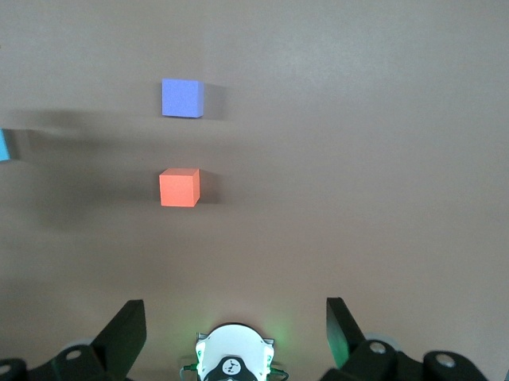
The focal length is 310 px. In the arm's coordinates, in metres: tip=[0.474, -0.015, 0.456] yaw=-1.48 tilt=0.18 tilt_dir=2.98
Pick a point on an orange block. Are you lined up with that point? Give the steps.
Orange block: pixel (179, 188)
Going straight down, the gripper lands at: (259, 154)
Error right in the picture ≈ -0.144 m
Error up in the picture ≈ -0.051 m
Picture right, in the arm's axes = (cos(yaw), sin(yaw)) = (cos(-1.48), sin(-1.48)) = (0.091, -0.996)
Picture up, in the arm's axes = (-sin(yaw), cos(yaw)) = (0.996, 0.091)
Move = error right × picture right + error up × picture up = -0.144 × (0.091, -0.996) + (-0.051) × (0.996, 0.091) = (-0.064, 0.139) m
Goal = tip + move = (0.474, -0.015) + (-0.064, 0.139) = (0.410, 0.124) m
Length of the move = √((-0.064)² + 0.139²) = 0.153 m
Lined up (within 0.02 m)? 0.153 ≥ 0.02, so no
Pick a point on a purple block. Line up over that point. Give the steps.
Purple block: pixel (182, 98)
Going straight down, the gripper lands at: (259, 154)
Error right in the picture ≈ -0.126 m
Error up in the picture ≈ 0.108 m
Picture right, in the arm's axes = (cos(yaw), sin(yaw)) = (cos(-1.48), sin(-1.48)) = (0.091, -0.996)
Picture up, in the arm's axes = (-sin(yaw), cos(yaw)) = (0.996, 0.091)
Move = error right × picture right + error up × picture up = -0.126 × (0.091, -0.996) + 0.108 × (0.996, 0.091) = (0.096, 0.135) m
Goal = tip + move = (0.474, -0.015) + (0.096, 0.135) = (0.570, 0.120) m
Length of the move = √(0.096² + 0.135²) = 0.166 m
Lined up to begin with (within 0.02 m)? 0.166 ≥ 0.02, so no
